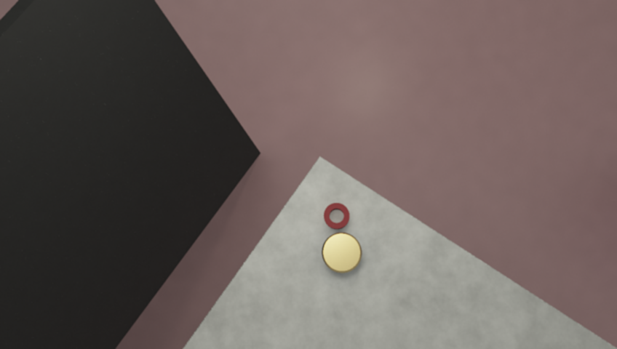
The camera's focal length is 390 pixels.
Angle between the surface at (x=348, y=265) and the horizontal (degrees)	1°
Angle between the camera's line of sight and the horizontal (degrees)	75°
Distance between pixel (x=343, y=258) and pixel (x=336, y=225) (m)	0.075 m
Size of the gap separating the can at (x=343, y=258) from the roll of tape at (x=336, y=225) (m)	0.009 m
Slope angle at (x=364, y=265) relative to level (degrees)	0°
